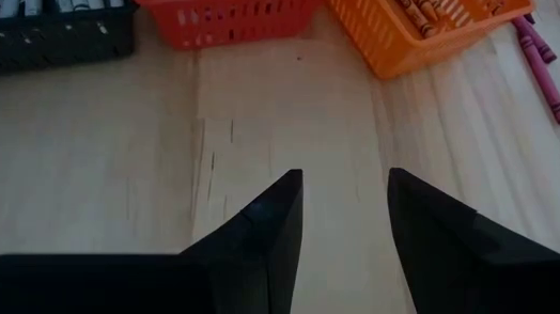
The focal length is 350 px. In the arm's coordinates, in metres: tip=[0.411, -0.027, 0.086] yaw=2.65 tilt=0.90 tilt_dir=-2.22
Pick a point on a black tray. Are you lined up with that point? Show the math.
Black tray: at (42, 36)
Spot straight below the gripper: (301, 238)
Error right in the image ≈ -0.141 m
Error up in the image ≈ 0.084 m
Image right, in the arm's axes = (cos(yaw), sin(yaw)) = (cos(2.65), sin(2.65)) = (-0.882, 0.472)
Image up, in the arm's axes = (-sin(yaw), cos(yaw)) = (-0.472, -0.882)
Move = error right × image right + error up × image up = -0.141 × (-0.882, 0.472) + 0.084 × (-0.472, -0.882) = (0.085, -0.141) m
New position = tip + move = (0.411, -0.027) + (0.085, -0.141) = (0.496, -0.168) m
Distance to move = √(0.085² + (-0.141)²) = 0.165 m
Lined up (within 0.02 m)? 0.165 ≥ 0.02, so no
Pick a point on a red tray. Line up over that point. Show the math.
Red tray: at (239, 9)
Spot straight below the gripper: (301, 238)
Error right in the image ≈ -0.046 m
Error up in the image ≈ 0.116 m
Image right, in the arm's axes = (cos(yaw), sin(yaw)) = (cos(2.65), sin(2.65)) = (-0.882, 0.472)
Image up, in the arm's axes = (-sin(yaw), cos(yaw)) = (-0.472, -0.882)
Move = error right × image right + error up × image up = -0.046 × (-0.882, 0.472) + 0.116 × (-0.472, -0.882) = (-0.014, -0.124) m
New position = tip + move = (0.411, -0.027) + (-0.014, -0.124) = (0.397, -0.151) m
Distance to move = √((-0.014)² + (-0.124)²) = 0.125 m
Lined up to begin with (within 0.02 m)? 0.125 ≥ 0.02, so no
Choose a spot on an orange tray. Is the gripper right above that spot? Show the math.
Orange tray: at (454, 3)
Spot straight below the gripper: (301, 238)
Error right in the image ≈ 0.117 m
Error up in the image ≈ 0.183 m
Image right, in the arm's axes = (cos(yaw), sin(yaw)) = (cos(2.65), sin(2.65)) = (-0.882, 0.472)
Image up, in the arm's axes = (-sin(yaw), cos(yaw)) = (-0.472, -0.882)
Move = error right × image right + error up × image up = 0.117 × (-0.882, 0.472) + 0.183 × (-0.472, -0.882) = (-0.190, -0.106) m
New position = tip + move = (0.411, -0.027) + (-0.190, -0.106) = (0.221, -0.133) m
Distance to move = √((-0.190)² + (-0.106)²) = 0.218 m
Lined up (within 0.02 m)? 0.218 ≥ 0.02, so no
